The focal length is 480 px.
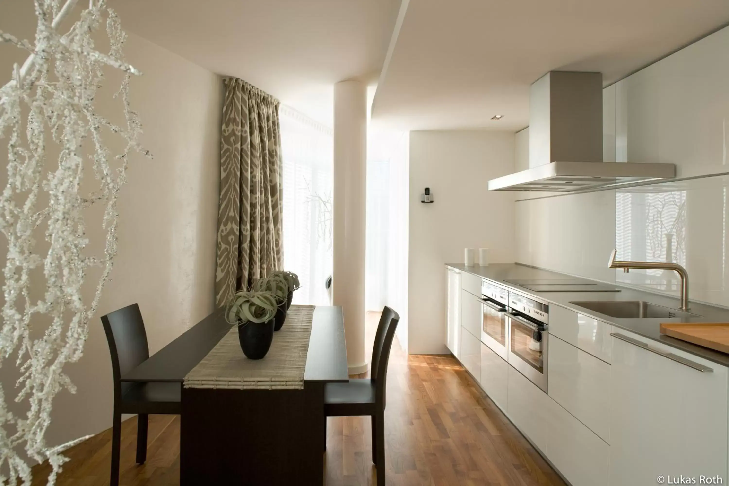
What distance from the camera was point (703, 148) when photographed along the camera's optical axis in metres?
2.41

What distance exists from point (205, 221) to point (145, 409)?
7.20ft

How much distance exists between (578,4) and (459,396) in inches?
111

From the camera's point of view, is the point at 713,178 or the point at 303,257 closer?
the point at 713,178

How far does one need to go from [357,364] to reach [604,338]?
269 centimetres

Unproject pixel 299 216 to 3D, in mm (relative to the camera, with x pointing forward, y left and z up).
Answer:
(5953, 808, 326)

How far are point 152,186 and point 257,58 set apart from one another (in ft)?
4.21

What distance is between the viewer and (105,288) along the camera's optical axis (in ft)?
10.3

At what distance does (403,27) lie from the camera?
238 centimetres

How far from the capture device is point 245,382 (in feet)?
6.08

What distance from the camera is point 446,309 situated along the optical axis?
4910mm

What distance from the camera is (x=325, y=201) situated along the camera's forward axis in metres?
6.49

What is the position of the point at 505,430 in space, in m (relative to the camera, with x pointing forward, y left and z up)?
(3.14, -0.93, -1.23)

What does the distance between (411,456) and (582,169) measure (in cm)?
191

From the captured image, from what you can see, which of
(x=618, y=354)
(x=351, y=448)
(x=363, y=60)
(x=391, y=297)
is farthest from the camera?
(x=391, y=297)

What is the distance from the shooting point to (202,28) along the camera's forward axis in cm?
321

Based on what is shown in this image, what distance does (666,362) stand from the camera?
1.69 meters

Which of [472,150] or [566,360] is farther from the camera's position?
[472,150]

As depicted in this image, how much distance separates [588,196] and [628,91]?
2.56ft

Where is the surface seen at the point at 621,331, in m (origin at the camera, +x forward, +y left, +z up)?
(1.96, -1.06, -0.36)

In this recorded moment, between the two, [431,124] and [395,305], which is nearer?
[431,124]

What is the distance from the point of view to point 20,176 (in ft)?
2.22

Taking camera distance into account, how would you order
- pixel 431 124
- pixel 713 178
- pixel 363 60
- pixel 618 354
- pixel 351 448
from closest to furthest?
pixel 618 354, pixel 713 178, pixel 351 448, pixel 363 60, pixel 431 124
